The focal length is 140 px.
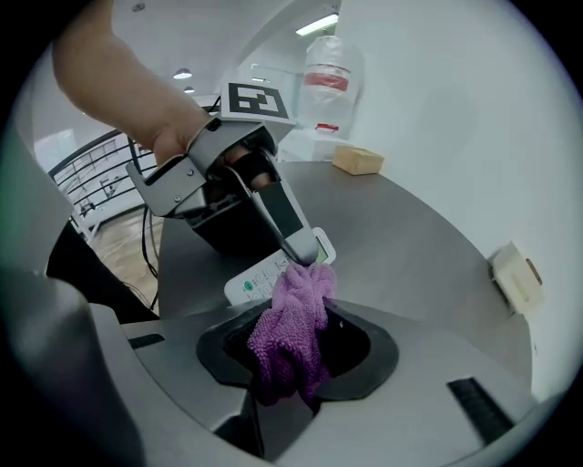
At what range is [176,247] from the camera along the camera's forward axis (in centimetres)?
15.5

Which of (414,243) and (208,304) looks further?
(414,243)

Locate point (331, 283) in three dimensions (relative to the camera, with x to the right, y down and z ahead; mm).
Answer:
(29, 44, 111)

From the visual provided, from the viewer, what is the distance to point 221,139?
0.075 m

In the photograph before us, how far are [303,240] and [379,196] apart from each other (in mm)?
367

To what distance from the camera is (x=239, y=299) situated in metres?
0.108

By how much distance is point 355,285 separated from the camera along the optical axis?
0.512ft

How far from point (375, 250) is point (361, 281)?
0.072 metres

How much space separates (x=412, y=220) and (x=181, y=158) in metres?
0.459

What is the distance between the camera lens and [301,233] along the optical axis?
0.116 m

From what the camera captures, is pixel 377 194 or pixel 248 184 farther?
pixel 377 194

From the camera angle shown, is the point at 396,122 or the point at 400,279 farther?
the point at 396,122

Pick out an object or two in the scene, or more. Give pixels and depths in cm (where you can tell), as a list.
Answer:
- remote (257, 279): 11.7 cm
- bunched purple cloth (292, 327)

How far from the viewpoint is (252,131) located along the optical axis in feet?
0.268

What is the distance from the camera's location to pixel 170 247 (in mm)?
152

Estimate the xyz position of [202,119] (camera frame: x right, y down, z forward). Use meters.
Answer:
(-0.072, -0.086, 0.074)

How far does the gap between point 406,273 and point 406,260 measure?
3.0 cm

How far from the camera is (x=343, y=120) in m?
0.517
